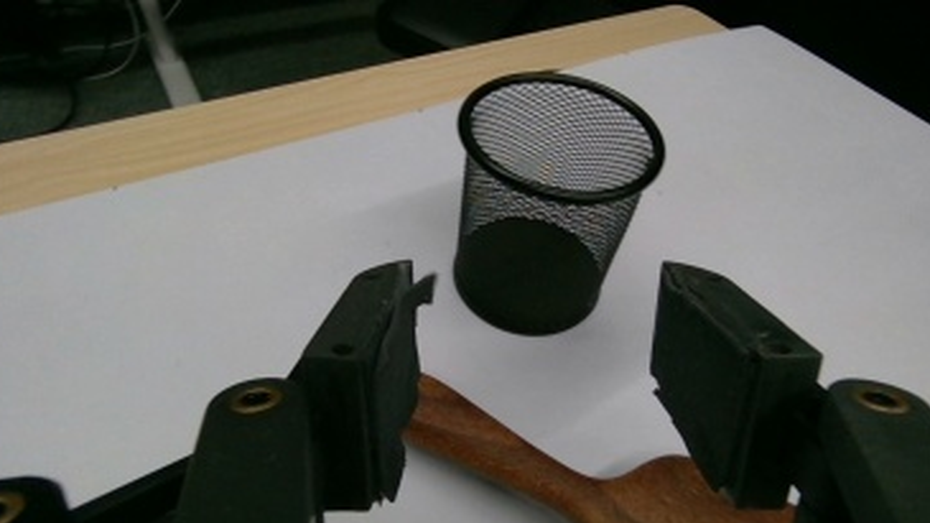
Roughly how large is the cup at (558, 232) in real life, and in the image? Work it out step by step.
Physical size ≈ 12.7 cm
Opposite edges: (555, 331), (563, 74)
Apparent size = sqrt((563 - 555)^2 + (331 - 74)^2) = 257 px
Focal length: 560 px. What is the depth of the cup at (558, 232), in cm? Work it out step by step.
Depth = focal length * physical size / apparent size = 560 * 12.7 / 257 = 27.7 cm
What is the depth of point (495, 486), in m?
0.240
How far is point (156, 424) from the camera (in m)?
0.237
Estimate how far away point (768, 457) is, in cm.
8.0
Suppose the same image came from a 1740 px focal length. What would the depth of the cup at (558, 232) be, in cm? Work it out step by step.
Depth = focal length * physical size / apparent size = 1740 * 12.7 / 257 = 86.0 cm
